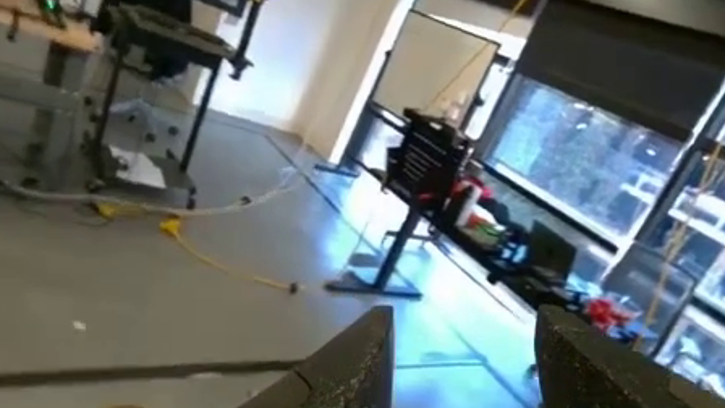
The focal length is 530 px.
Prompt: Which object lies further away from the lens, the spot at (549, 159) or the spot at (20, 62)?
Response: The spot at (549, 159).

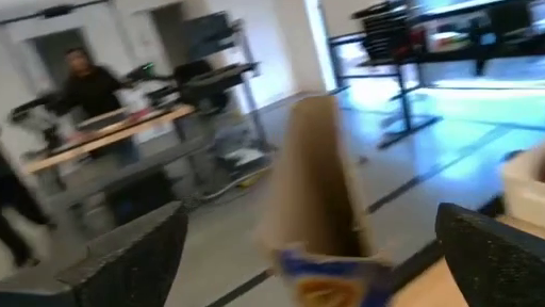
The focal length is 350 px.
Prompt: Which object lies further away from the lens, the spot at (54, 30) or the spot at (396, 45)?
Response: The spot at (54, 30).

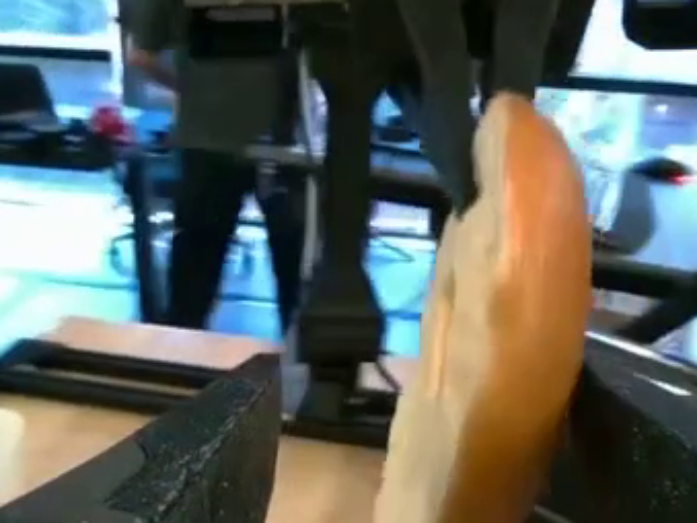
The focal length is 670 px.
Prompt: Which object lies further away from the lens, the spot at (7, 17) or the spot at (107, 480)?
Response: The spot at (7, 17).

